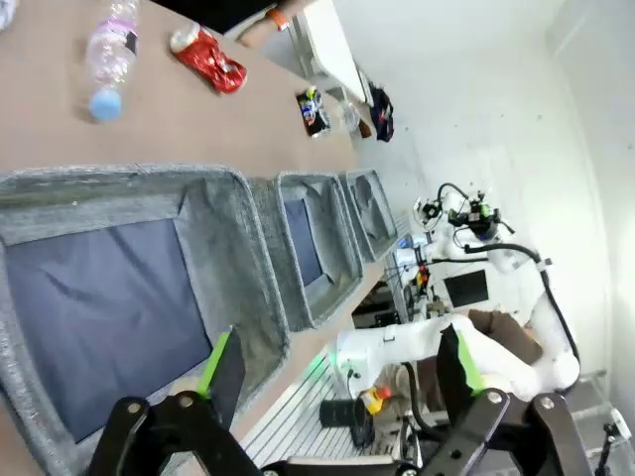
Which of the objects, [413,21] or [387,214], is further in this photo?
[413,21]

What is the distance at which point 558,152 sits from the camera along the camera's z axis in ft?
9.848

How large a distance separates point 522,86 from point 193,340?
12.607ft

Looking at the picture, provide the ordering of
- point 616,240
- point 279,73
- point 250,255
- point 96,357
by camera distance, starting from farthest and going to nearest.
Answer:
point 616,240 > point 279,73 > point 250,255 > point 96,357

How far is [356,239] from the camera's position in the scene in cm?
79.0

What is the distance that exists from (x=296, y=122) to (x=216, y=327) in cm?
53.0

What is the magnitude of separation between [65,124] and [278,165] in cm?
41.7

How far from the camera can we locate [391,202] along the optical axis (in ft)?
12.434

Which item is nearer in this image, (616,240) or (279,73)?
(279,73)

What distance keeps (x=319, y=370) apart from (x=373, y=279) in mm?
299

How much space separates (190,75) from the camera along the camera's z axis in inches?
17.82

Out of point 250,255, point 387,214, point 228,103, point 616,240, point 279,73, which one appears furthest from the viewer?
point 616,240

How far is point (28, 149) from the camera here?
0.739 feet

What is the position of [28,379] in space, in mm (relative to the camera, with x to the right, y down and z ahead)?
(-213, 99, 186)

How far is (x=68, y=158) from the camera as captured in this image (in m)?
0.266

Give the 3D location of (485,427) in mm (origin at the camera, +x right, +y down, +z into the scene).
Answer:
(43, 48, 79)

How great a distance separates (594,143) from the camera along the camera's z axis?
2.617 metres

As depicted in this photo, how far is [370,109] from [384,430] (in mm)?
2290

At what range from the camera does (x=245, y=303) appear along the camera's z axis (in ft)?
1.325

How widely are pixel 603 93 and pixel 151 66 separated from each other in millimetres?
3263

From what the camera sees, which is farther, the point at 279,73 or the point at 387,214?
the point at 387,214

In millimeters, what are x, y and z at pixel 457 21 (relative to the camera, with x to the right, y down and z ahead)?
(1239, -2014, 2656)

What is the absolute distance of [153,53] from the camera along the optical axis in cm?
38.5
